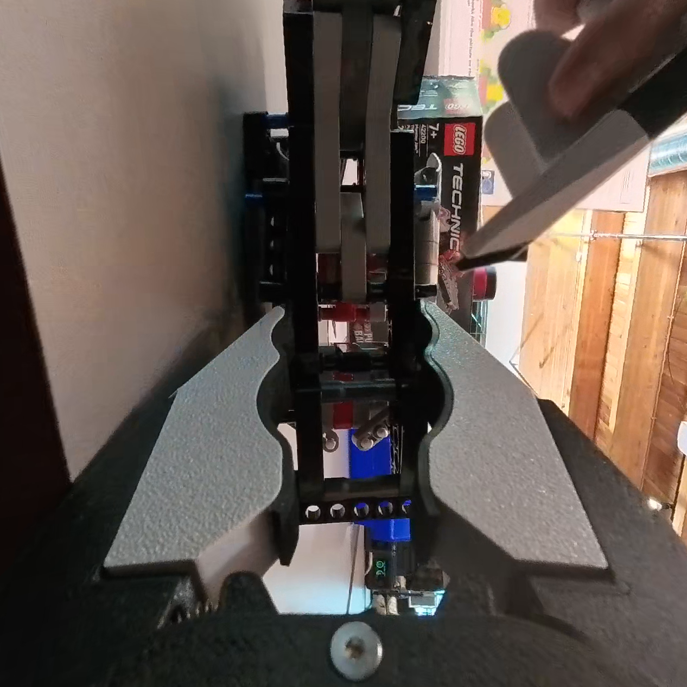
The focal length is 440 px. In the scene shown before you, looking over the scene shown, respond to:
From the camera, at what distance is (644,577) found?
0.06 metres

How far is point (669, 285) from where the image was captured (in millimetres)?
4184

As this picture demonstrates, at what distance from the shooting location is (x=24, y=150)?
0.07 m

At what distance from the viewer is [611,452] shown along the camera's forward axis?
4818 millimetres

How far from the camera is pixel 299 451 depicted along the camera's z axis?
0.14m

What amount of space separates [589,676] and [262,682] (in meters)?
0.04

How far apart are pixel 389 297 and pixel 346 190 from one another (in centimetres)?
3.8

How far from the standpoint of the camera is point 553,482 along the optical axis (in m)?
0.07

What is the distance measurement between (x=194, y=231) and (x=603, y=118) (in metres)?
0.13

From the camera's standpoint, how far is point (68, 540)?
0.216ft

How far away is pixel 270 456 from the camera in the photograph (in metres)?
0.08

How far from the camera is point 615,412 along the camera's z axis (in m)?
4.63

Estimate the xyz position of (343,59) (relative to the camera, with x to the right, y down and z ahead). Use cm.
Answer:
(0.0, -8.0, 12.4)

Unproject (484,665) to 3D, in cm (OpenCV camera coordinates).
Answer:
(1.6, 3.6, 4.8)

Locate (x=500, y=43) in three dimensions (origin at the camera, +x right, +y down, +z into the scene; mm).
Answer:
(202, -383, 555)
